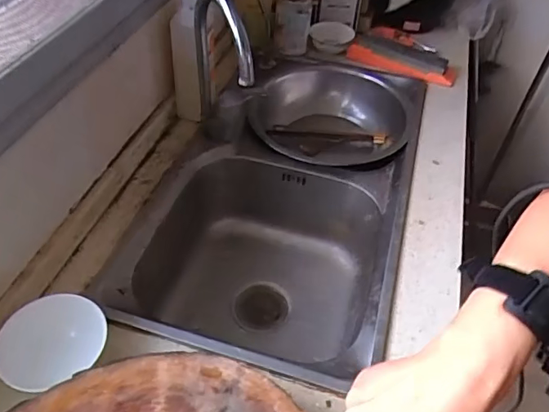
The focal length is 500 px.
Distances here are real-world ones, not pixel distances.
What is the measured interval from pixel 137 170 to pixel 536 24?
3.787ft

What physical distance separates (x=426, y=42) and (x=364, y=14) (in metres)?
0.170

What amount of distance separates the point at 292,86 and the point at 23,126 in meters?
0.640

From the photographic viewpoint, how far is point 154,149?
0.897 meters

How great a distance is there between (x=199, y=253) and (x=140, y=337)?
33.4cm

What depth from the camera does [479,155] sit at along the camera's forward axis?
156.9 cm

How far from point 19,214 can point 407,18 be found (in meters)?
1.035

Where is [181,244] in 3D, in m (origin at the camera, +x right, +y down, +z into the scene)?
(-0.177, 0.073, 0.946)

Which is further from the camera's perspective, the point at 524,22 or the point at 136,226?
the point at 524,22

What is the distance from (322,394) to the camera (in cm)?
59.8

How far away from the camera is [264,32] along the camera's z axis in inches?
44.84

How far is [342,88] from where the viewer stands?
1.126m

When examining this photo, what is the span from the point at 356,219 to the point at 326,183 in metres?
0.087

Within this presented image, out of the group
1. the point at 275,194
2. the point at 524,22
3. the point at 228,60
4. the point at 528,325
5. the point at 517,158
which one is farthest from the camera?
the point at 517,158

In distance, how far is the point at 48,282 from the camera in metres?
0.666

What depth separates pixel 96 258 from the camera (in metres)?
0.728

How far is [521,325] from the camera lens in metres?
0.317

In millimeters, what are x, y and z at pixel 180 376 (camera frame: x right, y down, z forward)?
(-96, 173, 506)

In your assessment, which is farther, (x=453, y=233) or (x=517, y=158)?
(x=517, y=158)

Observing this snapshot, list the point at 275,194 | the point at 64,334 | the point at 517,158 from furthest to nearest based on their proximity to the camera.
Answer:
1. the point at 517,158
2. the point at 275,194
3. the point at 64,334

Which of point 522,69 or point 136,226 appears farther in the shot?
point 522,69

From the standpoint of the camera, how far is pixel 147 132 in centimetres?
89.7

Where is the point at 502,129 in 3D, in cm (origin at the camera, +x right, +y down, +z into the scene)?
(69.6, -23.4, 154.8)
